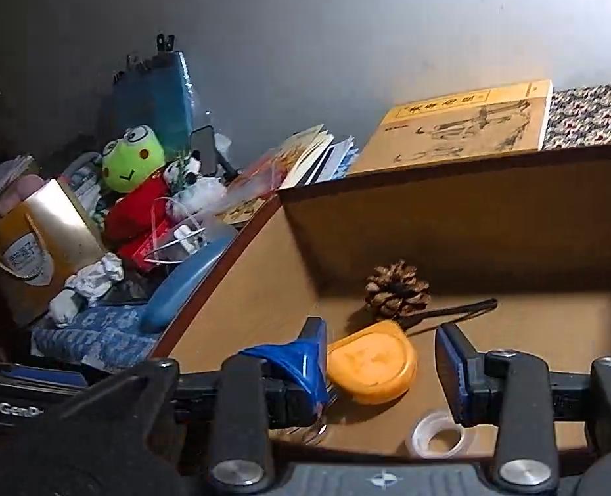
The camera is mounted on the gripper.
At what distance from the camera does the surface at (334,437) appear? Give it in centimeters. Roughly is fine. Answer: 33 centimeters
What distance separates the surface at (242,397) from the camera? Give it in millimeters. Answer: 81 millimeters
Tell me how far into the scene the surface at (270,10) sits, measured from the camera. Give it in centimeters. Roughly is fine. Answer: 70 centimeters
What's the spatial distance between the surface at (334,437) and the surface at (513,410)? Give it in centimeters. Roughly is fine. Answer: 28 centimeters
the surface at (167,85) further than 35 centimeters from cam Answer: Yep
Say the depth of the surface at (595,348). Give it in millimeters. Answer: 272 millimeters
